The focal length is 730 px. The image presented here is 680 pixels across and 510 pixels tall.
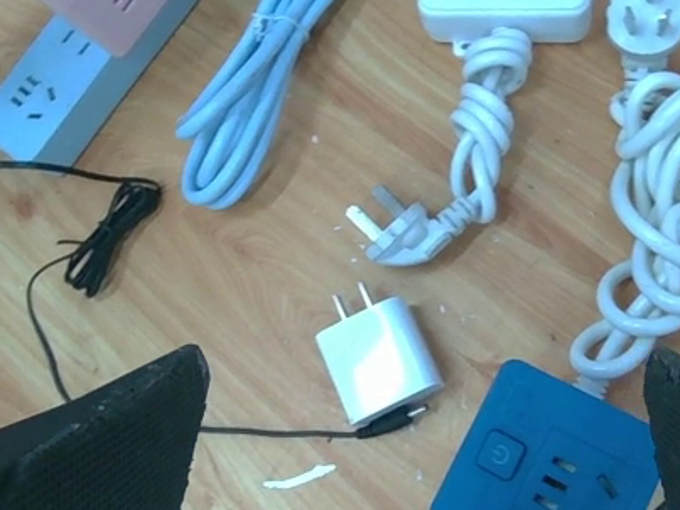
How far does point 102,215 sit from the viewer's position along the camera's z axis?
0.396 meters

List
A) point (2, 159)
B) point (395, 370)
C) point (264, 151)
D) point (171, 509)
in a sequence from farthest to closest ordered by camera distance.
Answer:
point (2, 159), point (264, 151), point (395, 370), point (171, 509)

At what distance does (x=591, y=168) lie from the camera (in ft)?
1.052

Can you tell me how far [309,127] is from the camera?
1.212ft

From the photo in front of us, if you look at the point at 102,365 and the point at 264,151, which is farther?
the point at 102,365

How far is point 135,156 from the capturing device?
1.302 ft

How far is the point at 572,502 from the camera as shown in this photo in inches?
8.27

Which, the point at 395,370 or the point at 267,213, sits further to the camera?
the point at 267,213

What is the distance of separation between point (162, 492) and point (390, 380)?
0.178 m

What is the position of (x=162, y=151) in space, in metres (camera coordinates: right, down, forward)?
(-0.089, -0.053, 0.393)

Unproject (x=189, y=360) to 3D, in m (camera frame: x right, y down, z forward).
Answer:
(-0.028, 0.020, 0.146)

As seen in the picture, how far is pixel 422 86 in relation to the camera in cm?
35.5

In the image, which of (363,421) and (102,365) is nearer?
(363,421)

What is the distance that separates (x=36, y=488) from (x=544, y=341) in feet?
0.824

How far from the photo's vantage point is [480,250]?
1.080 ft

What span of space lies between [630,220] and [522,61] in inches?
3.58

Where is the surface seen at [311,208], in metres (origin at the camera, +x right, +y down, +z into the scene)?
(-0.012, -0.022, 0.360)

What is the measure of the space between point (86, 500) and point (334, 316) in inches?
9.44

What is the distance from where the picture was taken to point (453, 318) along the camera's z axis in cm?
32.6

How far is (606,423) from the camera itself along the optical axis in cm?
21.2

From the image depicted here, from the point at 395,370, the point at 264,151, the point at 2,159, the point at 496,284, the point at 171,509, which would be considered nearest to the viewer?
the point at 171,509

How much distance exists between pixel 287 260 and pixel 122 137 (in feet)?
0.384

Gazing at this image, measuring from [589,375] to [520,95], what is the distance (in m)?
0.138
